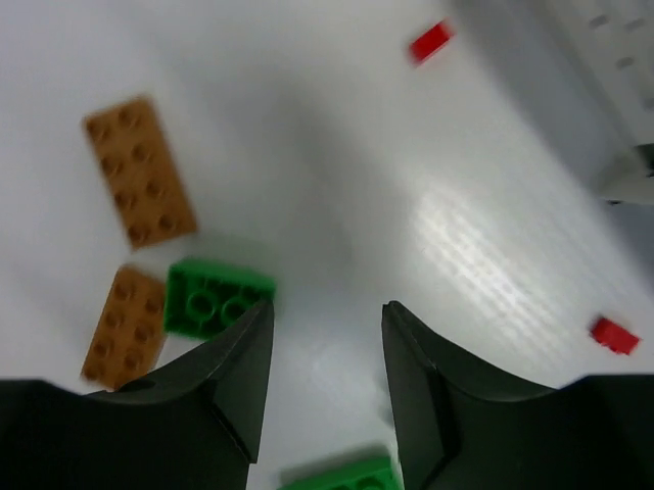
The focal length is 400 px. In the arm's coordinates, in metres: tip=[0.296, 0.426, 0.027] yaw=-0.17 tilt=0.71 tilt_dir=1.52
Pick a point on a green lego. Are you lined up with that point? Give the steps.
Green lego: pixel (209, 293)
Spot straight below the gripper: (336, 281)
Gap right in the image: about -0.054 m
Gap up in the image: about -0.002 m
Image right, in the arm's axes = (cos(yaw), sin(yaw)) = (cos(-0.17), sin(-0.17)) = (0.986, -0.169)
Image up, in the arm's axes = (-sin(yaw), cos(yaw)) = (0.169, 0.986)
Move = gap right * image right + gap up * image up = -0.054 * (0.986, -0.169) + (-0.002) * (0.169, 0.986) = (-0.054, 0.007) m
Target = tip + move = (0.296, 0.426) + (-0.054, 0.007) = (0.242, 0.433) m
Distance to move = sqrt((-0.054)^2 + 0.007^2) = 0.054 m
Lined up (within 0.02 m)? 0.054 >= 0.02, so no
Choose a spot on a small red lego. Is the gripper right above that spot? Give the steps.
Small red lego: pixel (607, 332)
Spot straight below the gripper: (336, 281)
Gap right in the image: about 0.122 m
Gap up in the image: about -0.022 m
Image right, in the arm's axes = (cos(yaw), sin(yaw)) = (cos(-0.17), sin(-0.17)) = (0.986, -0.169)
Image up, in the arm's axes = (-sin(yaw), cos(yaw)) = (0.169, 0.986)
Move = gap right * image right + gap up * image up = 0.122 * (0.986, -0.169) + (-0.022) * (0.169, 0.986) = (0.117, -0.042) m
Target = tip + move = (0.296, 0.426) + (0.117, -0.042) = (0.413, 0.384) m
Distance to move = sqrt(0.117^2 + (-0.042)^2) = 0.124 m
Lined up (within 0.02 m)? 0.124 >= 0.02, so no
